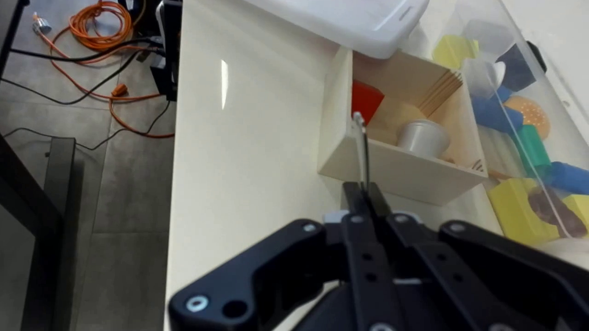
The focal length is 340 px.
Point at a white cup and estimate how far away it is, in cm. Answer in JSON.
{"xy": [424, 137], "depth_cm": 30.6}
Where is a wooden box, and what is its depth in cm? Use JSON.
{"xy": [422, 88], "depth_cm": 37.1}
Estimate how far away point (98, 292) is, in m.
0.951
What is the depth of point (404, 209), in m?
0.318
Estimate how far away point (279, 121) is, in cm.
32.3
